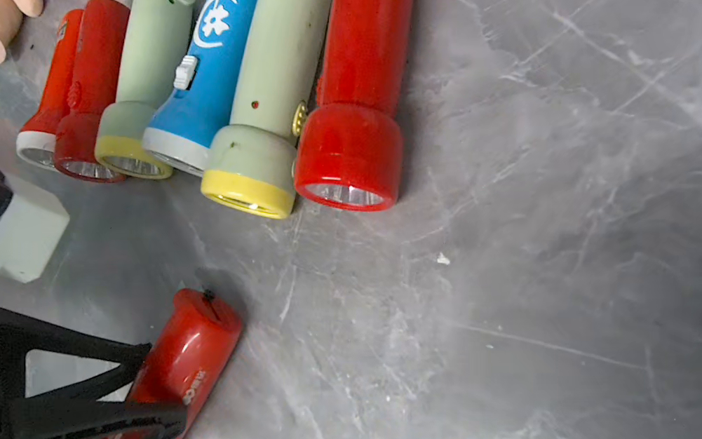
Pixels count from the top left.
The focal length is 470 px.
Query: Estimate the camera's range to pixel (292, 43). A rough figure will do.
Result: Maybe 24 centimetres.
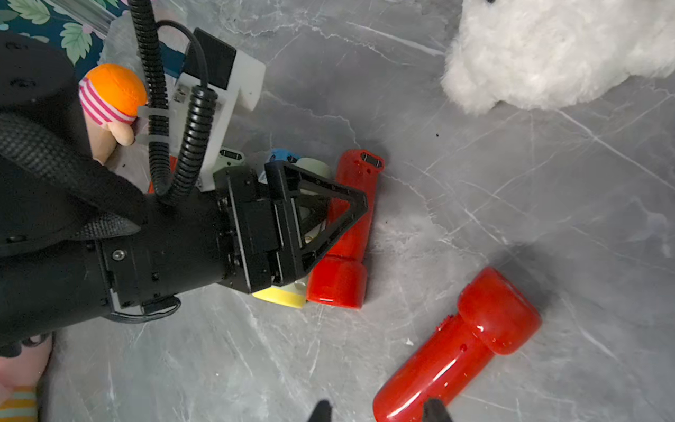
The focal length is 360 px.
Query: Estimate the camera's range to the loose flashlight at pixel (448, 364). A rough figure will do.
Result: Maybe 21 centimetres.
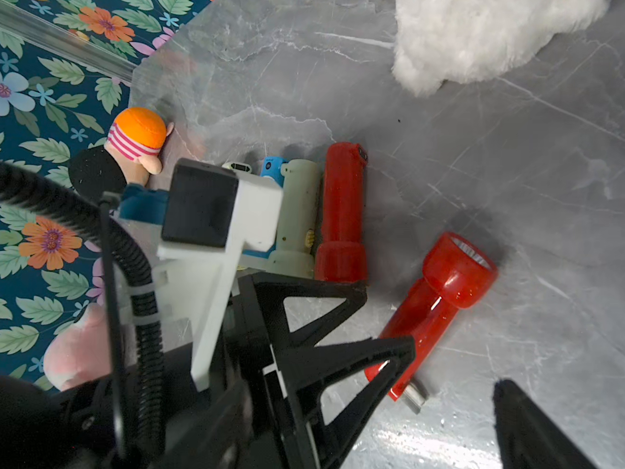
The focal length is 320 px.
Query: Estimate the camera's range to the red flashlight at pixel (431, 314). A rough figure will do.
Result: Maybe 21 centimetres.
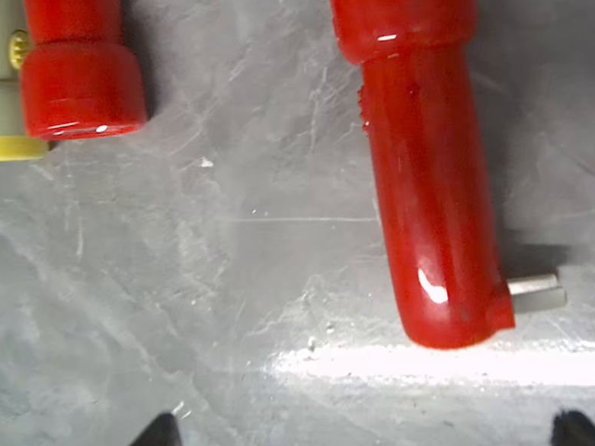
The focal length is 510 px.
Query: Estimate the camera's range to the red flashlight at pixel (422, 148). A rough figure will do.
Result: Maybe 15 centimetres.
